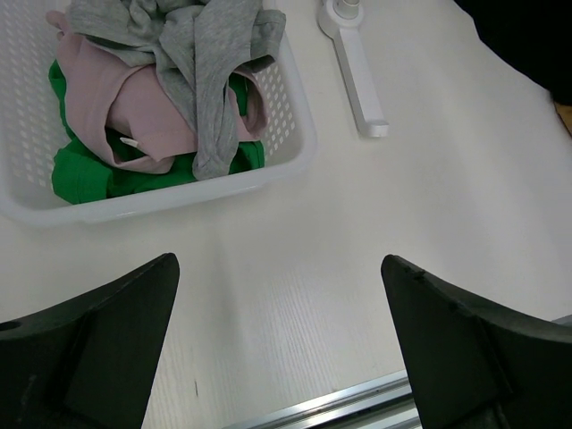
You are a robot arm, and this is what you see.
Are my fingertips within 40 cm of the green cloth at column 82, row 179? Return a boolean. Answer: true
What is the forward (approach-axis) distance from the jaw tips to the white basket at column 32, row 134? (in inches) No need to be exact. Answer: 7 in
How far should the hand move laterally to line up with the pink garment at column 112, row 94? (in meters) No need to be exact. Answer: 0.15 m left
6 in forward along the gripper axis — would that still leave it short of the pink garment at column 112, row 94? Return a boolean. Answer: true
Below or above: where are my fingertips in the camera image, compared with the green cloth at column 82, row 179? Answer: below
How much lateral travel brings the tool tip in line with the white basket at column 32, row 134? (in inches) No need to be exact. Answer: 9 in left
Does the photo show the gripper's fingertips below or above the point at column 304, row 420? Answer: above
